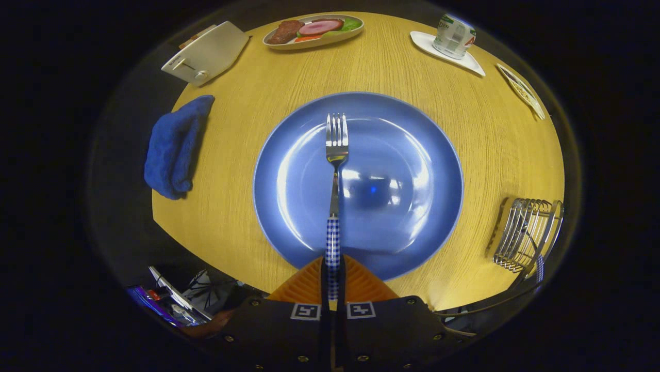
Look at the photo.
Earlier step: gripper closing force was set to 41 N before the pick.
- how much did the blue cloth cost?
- Can't tell from a photo.
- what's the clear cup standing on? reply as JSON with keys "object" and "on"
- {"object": "clear cup", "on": "white dish"}
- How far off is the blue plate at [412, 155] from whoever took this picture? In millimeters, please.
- 154 millimeters
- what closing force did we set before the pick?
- 41 N
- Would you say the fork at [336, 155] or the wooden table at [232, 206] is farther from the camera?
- the wooden table
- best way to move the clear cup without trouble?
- Grip it gently around the sides and keep it upright in case there's something in it.
